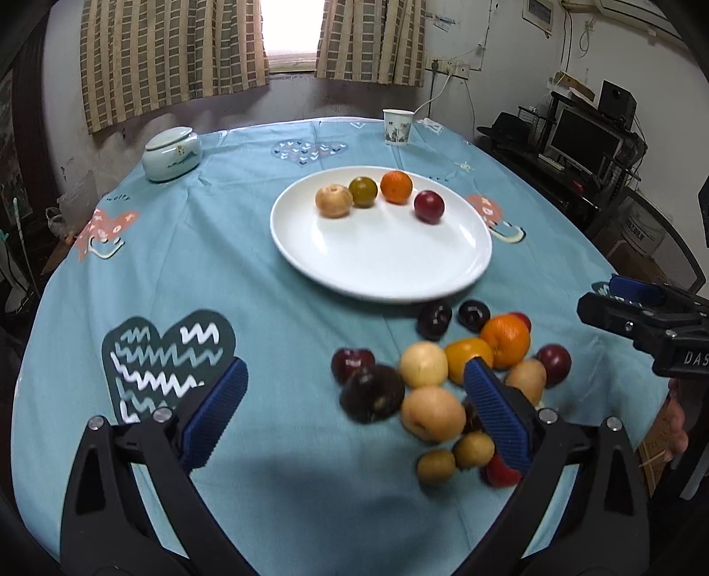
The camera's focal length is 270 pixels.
Depth reading at the paper cup at x=398, y=126? Answer in inches. No need to be exact. Reply in plain English.
Around 21 in.
Depth reading at the tabletop at x=266, y=275? Answer in inches. No need to be exact. Reply in plain English.
Around 10 in.
Depth reading at the tan fruit at x=333, y=202? Answer in inches. No need to be exact. Reply in plain English.
Around 12 in.
Depth reading at the plate at x=381, y=262? Answer in inches. No need to be exact. Reply in plain English.
Around 11 in.
Depth reading at the red fruit at x=429, y=206? Answer in inches. No need to be exact. Reply in plain English.
Around 13 in.
Depth reading at the green fruit at x=362, y=191? Answer in inches. No need to be exact. Reply in plain English.
Around 13 in.
The lidded jar at x=173, y=153 and point x=395, y=267: which one is nearer to the camera? Reply in plain English.
Point x=395, y=267 is closest.
Which is farther from the spot the photo was taken from, point x=377, y=418 or point x=512, y=88? Reply in plain English.
Point x=512, y=88 is the more distant one.
